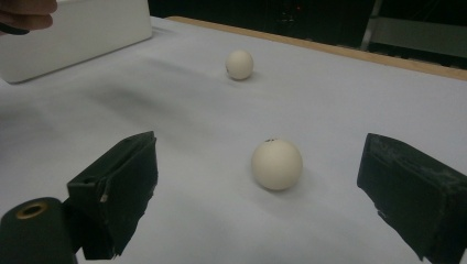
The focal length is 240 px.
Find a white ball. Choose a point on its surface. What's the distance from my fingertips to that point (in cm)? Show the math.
Where the fingertips would meet: at (252, 145), depth: about 11.2 cm
White ball: at (277, 158), depth: about 17.1 cm
Forward = object depth - fingertip depth = 17.1 - 11.2 = 5.9 cm
Right of the fingertips: about 2.2 cm
Down from the fingertips: about 1.3 cm
Distance = sqrt(forward^2 + right^2 + down^2) = sqrt(5.9^2 + 2.2^2 + 1.3^2) = 6.4 cm
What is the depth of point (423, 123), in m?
0.255
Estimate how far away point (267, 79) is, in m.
0.342
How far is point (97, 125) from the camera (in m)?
0.269
